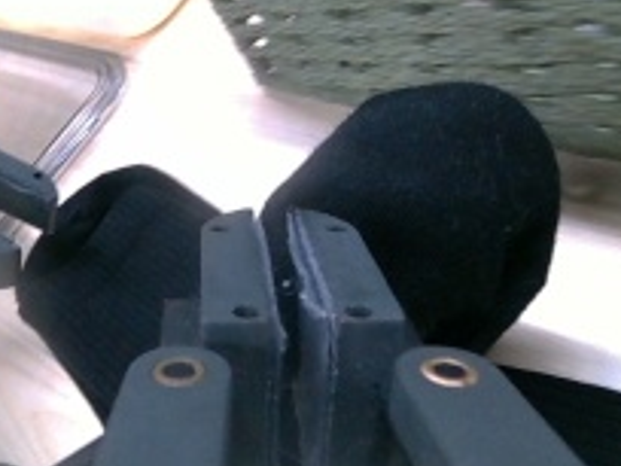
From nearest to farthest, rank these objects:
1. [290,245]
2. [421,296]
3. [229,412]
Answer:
[229,412], [290,245], [421,296]

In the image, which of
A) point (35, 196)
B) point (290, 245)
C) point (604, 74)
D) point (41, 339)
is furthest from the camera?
point (41, 339)

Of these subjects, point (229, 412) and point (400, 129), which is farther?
point (400, 129)

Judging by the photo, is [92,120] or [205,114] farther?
[92,120]

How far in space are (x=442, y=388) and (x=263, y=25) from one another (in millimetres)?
197

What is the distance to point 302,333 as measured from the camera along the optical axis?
89 millimetres

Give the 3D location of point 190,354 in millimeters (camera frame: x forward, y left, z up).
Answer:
(71, 13, -13)

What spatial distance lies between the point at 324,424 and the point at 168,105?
242mm

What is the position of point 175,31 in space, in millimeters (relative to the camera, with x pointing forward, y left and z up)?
(331, 70, 103)

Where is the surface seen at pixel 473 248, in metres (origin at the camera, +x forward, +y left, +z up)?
(0.121, -0.028, -0.003)

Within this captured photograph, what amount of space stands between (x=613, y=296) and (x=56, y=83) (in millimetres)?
289

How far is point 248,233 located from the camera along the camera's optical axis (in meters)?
0.104

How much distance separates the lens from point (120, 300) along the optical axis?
22.1 centimetres

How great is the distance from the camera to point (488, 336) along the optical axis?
5.88 inches

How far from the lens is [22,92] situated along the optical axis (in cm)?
35.7

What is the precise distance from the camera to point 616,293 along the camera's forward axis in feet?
0.585

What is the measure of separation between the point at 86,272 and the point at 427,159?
157 millimetres

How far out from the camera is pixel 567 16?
0.545 feet

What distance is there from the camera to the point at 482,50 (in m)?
0.190

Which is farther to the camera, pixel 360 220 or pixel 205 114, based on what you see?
pixel 205 114

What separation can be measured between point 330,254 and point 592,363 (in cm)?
10.4

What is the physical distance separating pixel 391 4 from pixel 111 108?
169 millimetres

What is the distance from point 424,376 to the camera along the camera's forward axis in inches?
2.84
